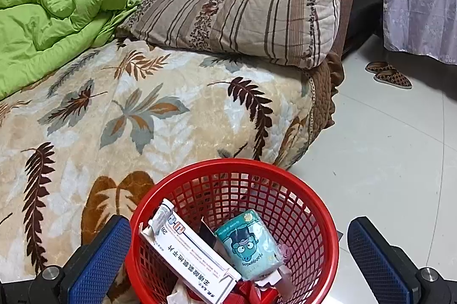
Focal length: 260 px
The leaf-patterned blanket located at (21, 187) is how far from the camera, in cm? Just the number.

26.8

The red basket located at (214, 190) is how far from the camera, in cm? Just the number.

32.7

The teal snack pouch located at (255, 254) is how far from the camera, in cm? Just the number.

27.3

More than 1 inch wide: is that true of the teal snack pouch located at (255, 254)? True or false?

true

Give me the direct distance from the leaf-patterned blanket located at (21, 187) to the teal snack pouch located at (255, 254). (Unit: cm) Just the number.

32.9

